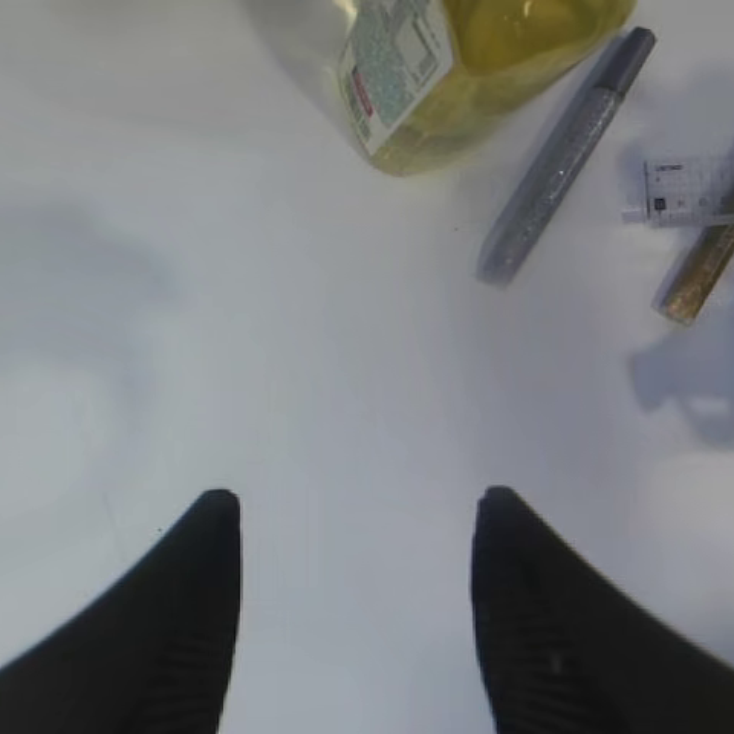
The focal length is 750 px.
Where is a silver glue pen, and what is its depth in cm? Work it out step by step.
Pixel: (568, 155)
Edge pixels: (545, 142), (583, 165)
Size in pixels = √((583 - 545)² + (165 - 142)²) = 44 px
Actual size ≈ 2.0 cm
Depth = focal length · actual size / size in pixels = 750 · 2.0 / 44 = 34.1 cm
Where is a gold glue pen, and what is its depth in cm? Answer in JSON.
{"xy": [711, 259], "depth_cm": 34.0}
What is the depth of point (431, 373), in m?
0.322
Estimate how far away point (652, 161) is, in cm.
34.1
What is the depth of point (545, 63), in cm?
21.1
